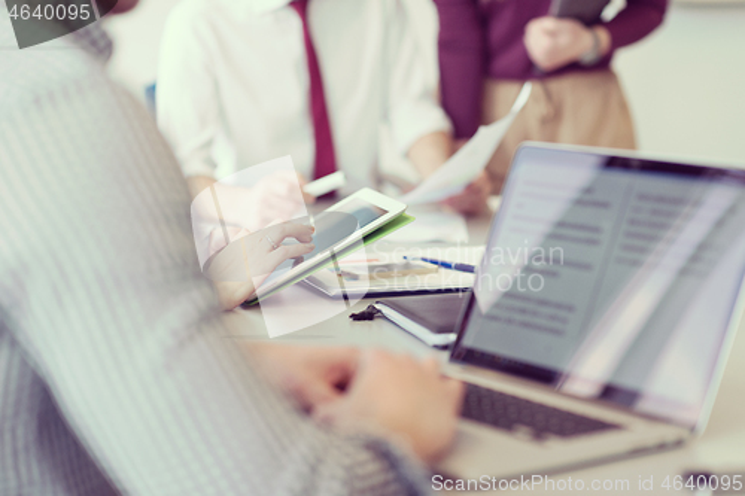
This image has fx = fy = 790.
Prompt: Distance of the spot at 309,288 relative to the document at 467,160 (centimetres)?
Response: 36.9

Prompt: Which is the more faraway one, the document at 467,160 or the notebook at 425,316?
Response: document

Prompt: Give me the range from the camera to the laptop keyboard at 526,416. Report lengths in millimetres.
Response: 735

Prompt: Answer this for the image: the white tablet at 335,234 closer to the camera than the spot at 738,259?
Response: No

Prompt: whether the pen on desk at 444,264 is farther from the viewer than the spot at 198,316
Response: Yes

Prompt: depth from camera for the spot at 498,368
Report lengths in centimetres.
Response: 80.9

